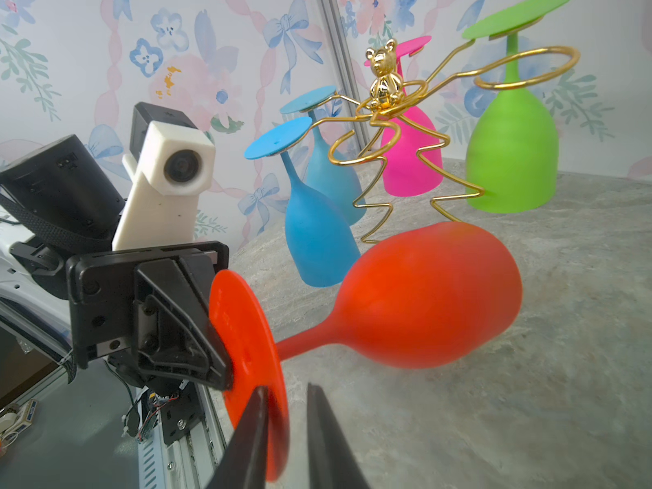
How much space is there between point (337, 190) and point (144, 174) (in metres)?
0.27

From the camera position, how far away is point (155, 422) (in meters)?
0.43

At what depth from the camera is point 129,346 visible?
16.1 cm

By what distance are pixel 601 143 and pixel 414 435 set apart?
1.763 ft

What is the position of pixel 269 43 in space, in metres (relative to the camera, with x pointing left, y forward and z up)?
(0.145, 0.676, 0.475)

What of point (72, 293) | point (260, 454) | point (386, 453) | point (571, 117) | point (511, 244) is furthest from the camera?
point (571, 117)

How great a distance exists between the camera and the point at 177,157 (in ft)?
0.45

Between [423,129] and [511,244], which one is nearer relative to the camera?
[423,129]

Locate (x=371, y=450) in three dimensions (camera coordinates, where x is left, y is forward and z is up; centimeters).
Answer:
(-5.0, 33.1, -22.6)

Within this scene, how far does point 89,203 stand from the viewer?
17.6 centimetres

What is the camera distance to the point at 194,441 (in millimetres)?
393

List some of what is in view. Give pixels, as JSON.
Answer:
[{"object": "red wine glass", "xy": [424, 296]}, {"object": "wine glass rack", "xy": [382, 110]}]

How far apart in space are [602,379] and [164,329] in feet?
1.39

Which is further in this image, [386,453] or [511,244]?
[511,244]

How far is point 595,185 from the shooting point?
51.6 centimetres

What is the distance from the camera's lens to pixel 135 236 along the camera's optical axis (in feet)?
0.52

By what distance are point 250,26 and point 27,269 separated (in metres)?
0.67

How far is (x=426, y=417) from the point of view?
34.2 centimetres
